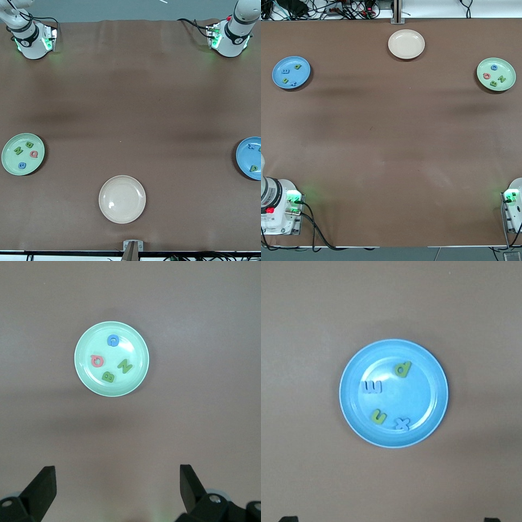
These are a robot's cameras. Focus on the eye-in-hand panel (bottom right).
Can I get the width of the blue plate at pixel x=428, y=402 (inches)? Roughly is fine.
From the image, the width of the blue plate at pixel x=428, y=402 is estimated at 8 inches.
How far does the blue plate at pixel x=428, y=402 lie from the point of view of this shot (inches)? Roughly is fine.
The range from the camera to the blue plate at pixel x=428, y=402 is 23 inches.
